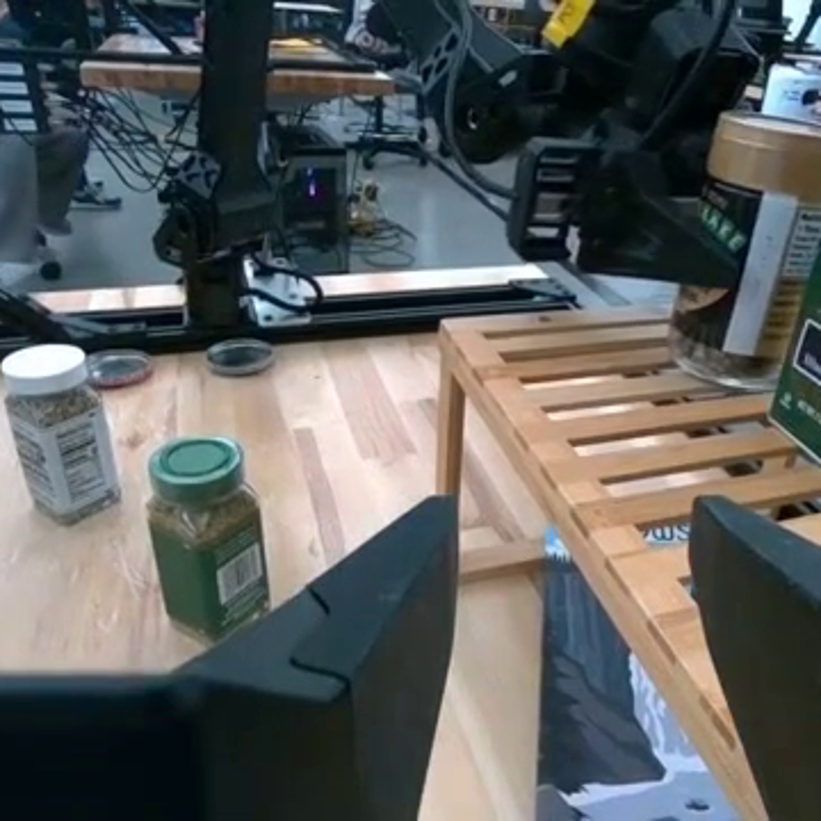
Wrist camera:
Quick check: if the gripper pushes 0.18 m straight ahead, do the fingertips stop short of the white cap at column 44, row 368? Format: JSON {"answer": true}
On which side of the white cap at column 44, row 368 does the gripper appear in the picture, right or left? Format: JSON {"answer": "right"}
